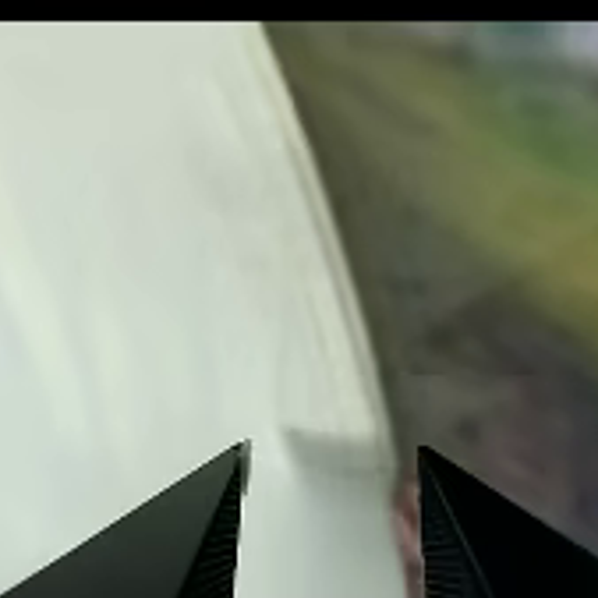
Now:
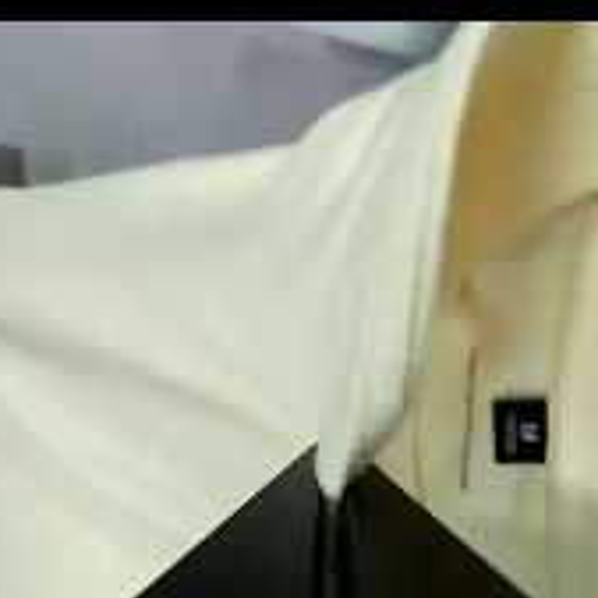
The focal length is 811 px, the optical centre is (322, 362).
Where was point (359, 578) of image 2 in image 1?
on the gripper
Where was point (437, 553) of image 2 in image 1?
on the gripper
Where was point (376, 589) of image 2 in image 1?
on the gripper
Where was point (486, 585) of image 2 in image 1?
on the gripper
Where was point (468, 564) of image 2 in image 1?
on the gripper
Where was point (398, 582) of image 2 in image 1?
on the gripper
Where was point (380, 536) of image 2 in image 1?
on the gripper
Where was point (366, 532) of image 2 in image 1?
on the gripper
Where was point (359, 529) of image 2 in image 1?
on the gripper
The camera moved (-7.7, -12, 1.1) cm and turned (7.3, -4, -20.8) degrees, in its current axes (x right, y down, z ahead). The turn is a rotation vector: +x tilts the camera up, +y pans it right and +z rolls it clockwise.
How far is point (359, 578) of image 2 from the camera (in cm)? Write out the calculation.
In image 1: it moves with the camera, so can't triangulate
Estimated depth ≈ 11.2 cm
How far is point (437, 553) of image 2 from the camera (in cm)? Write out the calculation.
In image 1: it moves with the camera, so can't triangulate
Estimated depth ≈ 11.7 cm
